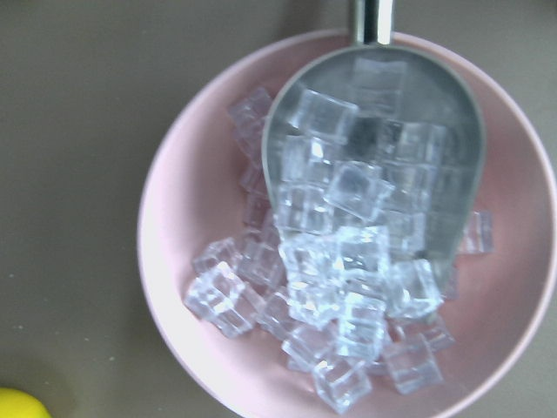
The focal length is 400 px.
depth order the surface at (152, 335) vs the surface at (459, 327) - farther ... surface at (152, 335)
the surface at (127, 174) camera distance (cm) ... 30
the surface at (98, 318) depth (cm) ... 31
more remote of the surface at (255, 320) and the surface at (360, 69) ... surface at (255, 320)
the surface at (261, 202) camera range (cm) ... 27
